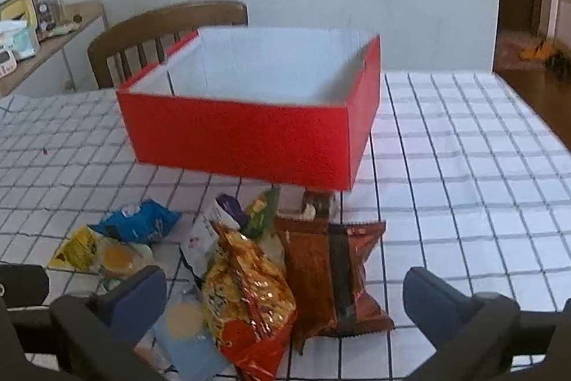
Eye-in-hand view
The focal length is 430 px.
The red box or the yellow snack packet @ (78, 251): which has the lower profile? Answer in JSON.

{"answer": "yellow snack packet"}

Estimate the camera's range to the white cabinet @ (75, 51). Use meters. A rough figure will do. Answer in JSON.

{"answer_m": 1.07}

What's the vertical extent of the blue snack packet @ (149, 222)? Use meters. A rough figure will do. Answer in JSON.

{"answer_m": 0.05}

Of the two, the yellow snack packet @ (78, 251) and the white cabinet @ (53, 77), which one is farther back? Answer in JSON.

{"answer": "white cabinet"}

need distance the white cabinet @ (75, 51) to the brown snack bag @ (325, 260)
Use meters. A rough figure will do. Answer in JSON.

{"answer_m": 1.05}

